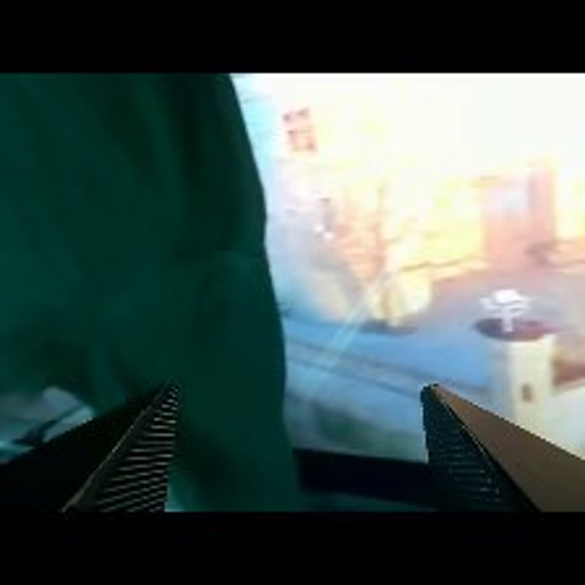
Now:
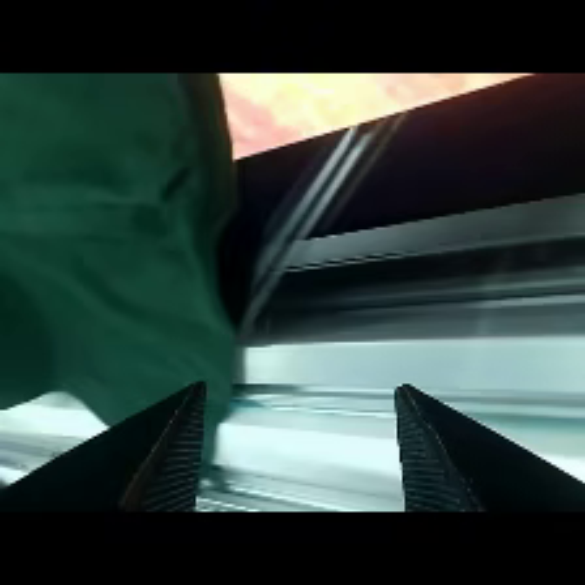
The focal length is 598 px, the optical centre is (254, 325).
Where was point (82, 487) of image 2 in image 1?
on the gripper
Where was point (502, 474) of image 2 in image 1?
on the gripper
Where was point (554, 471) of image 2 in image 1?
on the gripper
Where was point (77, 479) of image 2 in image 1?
on the gripper
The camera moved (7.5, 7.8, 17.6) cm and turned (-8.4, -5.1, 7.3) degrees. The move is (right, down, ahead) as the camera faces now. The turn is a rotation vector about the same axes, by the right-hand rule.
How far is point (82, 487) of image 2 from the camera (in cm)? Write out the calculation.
Same point in image 1: it moves with the camera, so can't triangulate
Depth: about 11.0 cm
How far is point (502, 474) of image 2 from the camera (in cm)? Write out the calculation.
Same point in image 1: it moves with the camera, so can't triangulate
Depth: about 11.7 cm
